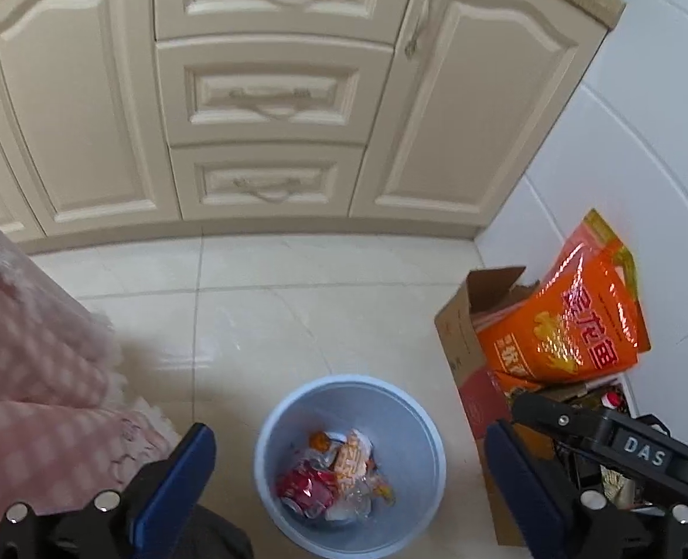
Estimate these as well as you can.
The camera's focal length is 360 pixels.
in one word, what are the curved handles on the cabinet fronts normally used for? pulling
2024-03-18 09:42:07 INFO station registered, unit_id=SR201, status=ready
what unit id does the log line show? it's SR201
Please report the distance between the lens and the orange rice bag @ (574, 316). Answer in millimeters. 569 mm.
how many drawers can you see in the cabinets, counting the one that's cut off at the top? there are three drawers.
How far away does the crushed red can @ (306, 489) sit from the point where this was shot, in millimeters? 529 mm.
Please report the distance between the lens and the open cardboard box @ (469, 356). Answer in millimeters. About 690 mm from the camera.
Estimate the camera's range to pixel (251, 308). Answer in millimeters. Pixel (251, 308) sits about 802 mm away.
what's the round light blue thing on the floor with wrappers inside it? it's a trash bin.
